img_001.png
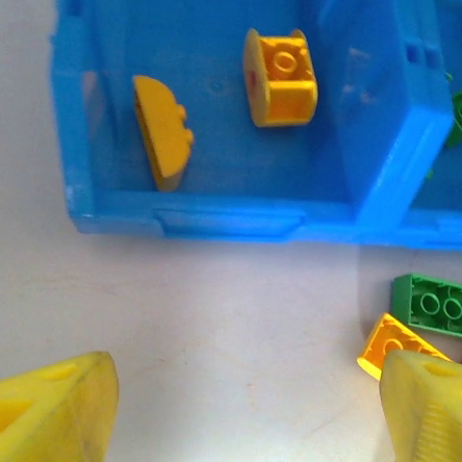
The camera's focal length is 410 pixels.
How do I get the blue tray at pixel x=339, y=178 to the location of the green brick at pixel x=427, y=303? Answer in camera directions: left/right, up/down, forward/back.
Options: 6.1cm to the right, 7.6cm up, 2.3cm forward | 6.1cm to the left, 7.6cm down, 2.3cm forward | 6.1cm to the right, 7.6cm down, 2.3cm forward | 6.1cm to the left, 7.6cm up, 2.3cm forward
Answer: 6.1cm to the right, 7.6cm down, 2.3cm forward
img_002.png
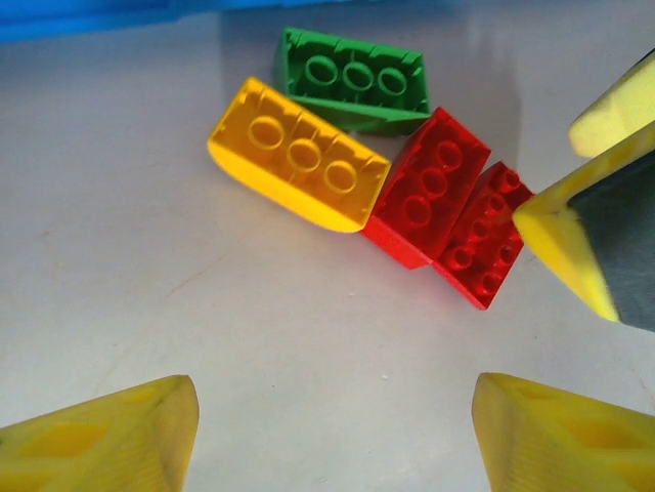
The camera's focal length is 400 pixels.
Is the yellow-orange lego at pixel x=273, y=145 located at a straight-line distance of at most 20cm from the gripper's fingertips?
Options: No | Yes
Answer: Yes
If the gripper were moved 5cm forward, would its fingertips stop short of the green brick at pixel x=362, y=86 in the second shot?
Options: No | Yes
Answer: Yes
